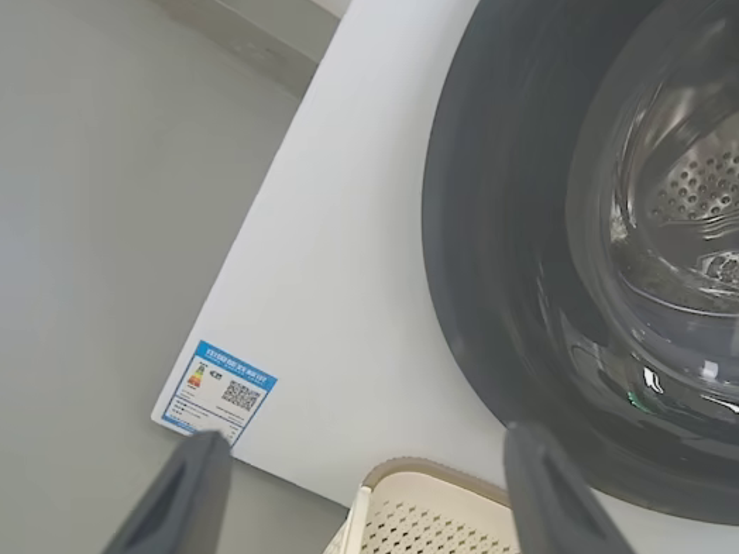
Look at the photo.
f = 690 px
**Question:** Which is the closer of the two, the spot at pixel x=588, y=250 or the spot at pixel x=677, y=488? Format: JSON
**Answer:** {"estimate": "spot at pixel x=588, y=250"}

**Question:** Which is nearer in depth, the spot at pixel x=40, y=192 or the spot at pixel x=729, y=150? Format: JSON
**Answer:** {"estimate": "spot at pixel x=729, y=150"}

**Question:** How far apart are the spot at pixel x=282, y=268 and the spot at pixel x=614, y=13 in real space, point to point? Report lengths in inches. A rough figure will do. Format: JSON
**Answer:** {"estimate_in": 10}

**Question:** By how much does the camera's distance to the spot at pixel x=43, y=446 exceed its distance to the spot at pixel x=614, y=13? Report lengths in inches. A rough figure will do. Format: JSON
**Answer:** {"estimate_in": 8}

**Question:** Give the 3D distance separating the spot at pixel x=43, y=446 and the spot at pixel x=677, y=488. Report lengths in inches. A rough figure will do. Format: JSON
**Answer:** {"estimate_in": 19}

